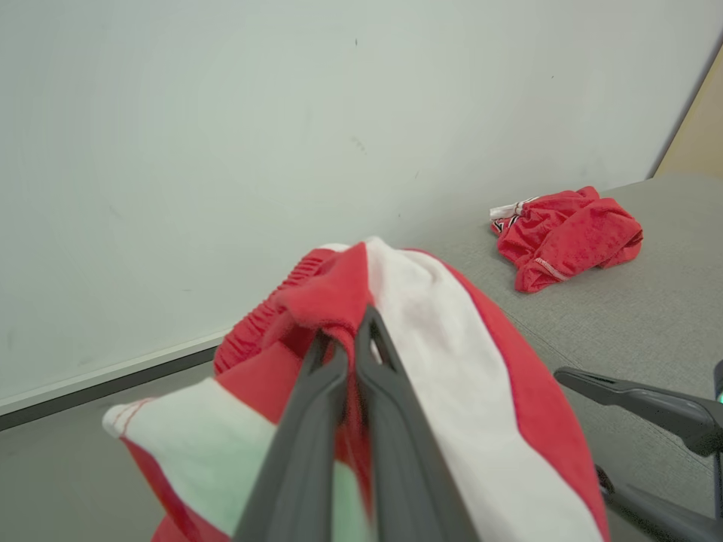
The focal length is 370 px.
**Question:** Give the depth of the spot at (573, 339) relative to the camera. Roughly is fine. Reply in plain English.
**Answer:** Around 0.47 m.

**Question:** Can you tell how far the spot at (446, 143) is from the camera? Roughly is fine. Reply in plain English.
**Answer:** Approximately 0.84 m.

**Question:** Need depth of the spot at (148, 313) from the camera. Roughly is fine. Reply in plain English.
**Answer:** Maybe 0.66 m.

